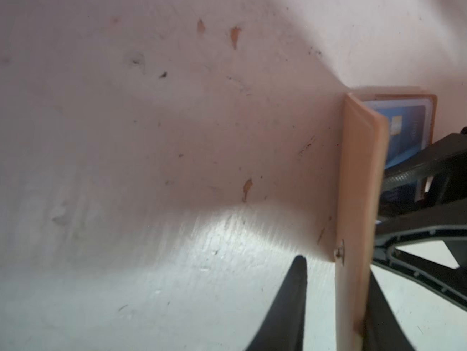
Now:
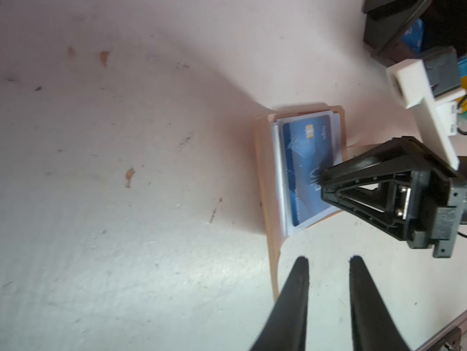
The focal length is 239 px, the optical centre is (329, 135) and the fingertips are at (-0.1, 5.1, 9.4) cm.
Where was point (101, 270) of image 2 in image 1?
[210, 294]
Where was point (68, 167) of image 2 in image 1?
[188, 176]
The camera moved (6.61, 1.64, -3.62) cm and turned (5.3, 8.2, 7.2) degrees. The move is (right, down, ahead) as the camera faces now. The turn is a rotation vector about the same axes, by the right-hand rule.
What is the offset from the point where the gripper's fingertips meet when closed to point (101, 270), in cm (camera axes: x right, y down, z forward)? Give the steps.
Match in image 1: (210, 294)
Lens distortion: small
Corrected for the turn = (210, 294) rotated by (-5.3, -8.2, -7.2) degrees = (179, 363)
Disparity in y = 363 − 270 = 93 px
Pixels from centre = 363 − 135 = 228 px
Depth = (focal length × move down − pixels from centre × move ahead) ÷ disparity = (239 × 1.64 − 228 × (-3.62)) ÷ 93 = (391.96 − (-825.36)) ÷ 93 = 1217.32 ÷ 93 = 13.1 cm
Right of the camera ≈ -12.6 cm
Down from the camera ≈ 6.9 cm
Offset = (right, down, depth) − fingertips = (-12.6, 6.9, 13.1) − (-0.1, 5.1, 9.4) = (-12.5, 1.8, 3.7) cm
If I closed now, would that point be between the fingertips? no
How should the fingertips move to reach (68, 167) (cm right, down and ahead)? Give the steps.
Match in image 1: (188, 176)
Lens distortion: small
Corrected for the turn = (188, 176) rotated by (-5.3, -8.2, -7.2) degrees = (142, 227)
Disparity in x = 142 − 68 = 74 px
Pixels from centre = 142 − 329 = -187 px
Depth = (focal length × move right − pixels from centre × move ahead) ÷ disparity = (239 × 6.61 − (-187) × (-3.62)) ÷ 74 = (1579.79 − 676.94) ÷ 74 = 902.85 ÷ 74 = 12.2 cm
Right of the camera ≈ -13.4 cm
Down from the camera ≈ 1.5 cm
Offset = (right, down, depth) − fingertips = (-13.4, 1.5, 12.2) − (-0.1, 5.1, 9.4) = (-13.3, -3.6, 2.8) cm
If I closed now, would that point be between the fingertips? no
